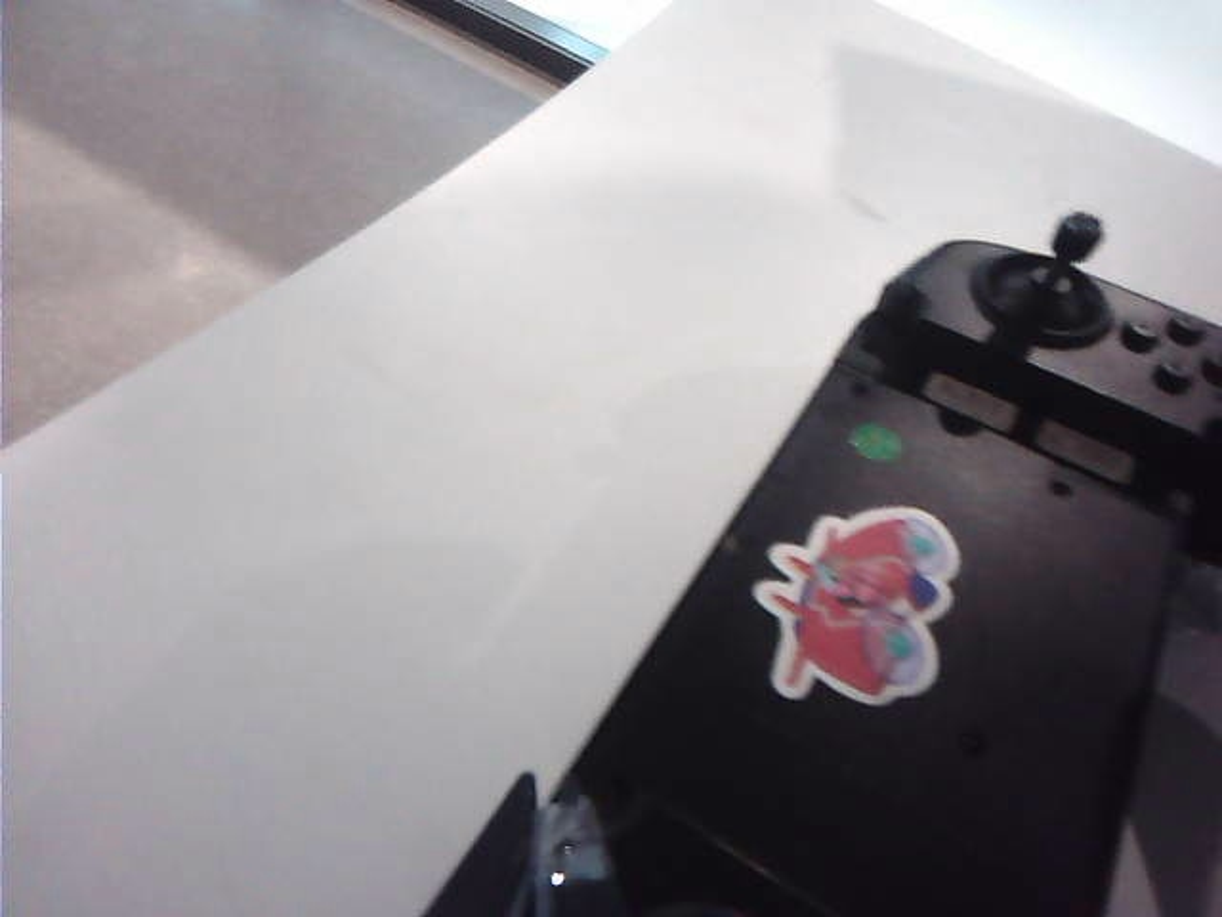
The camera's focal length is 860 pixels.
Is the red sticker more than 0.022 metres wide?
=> Yes.
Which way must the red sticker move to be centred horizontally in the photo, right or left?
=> Left.
